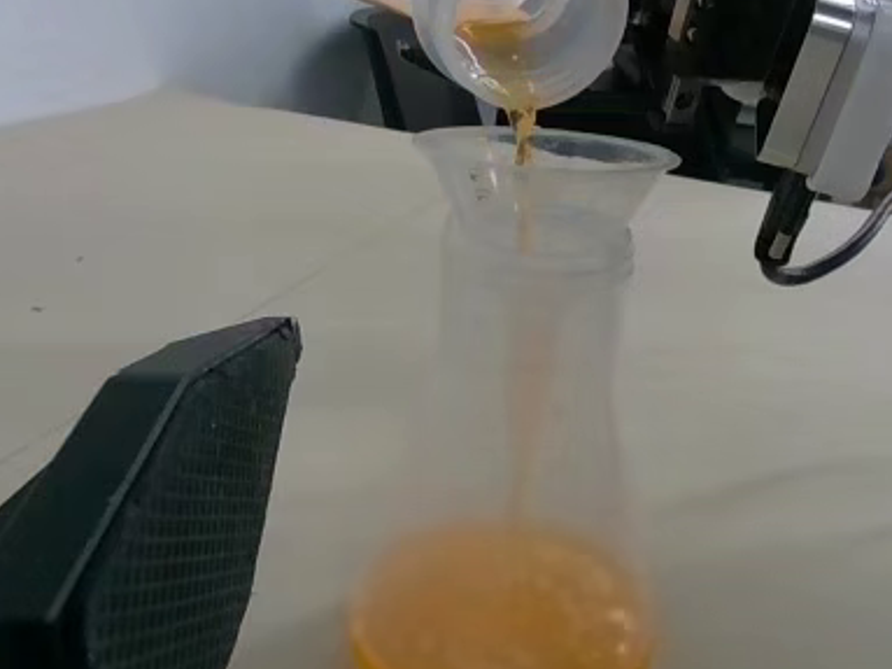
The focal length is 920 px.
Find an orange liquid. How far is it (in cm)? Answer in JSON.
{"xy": [532, 656], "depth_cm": 25.2}
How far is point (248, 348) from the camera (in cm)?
8.6
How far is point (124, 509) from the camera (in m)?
0.062
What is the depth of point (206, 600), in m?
0.074
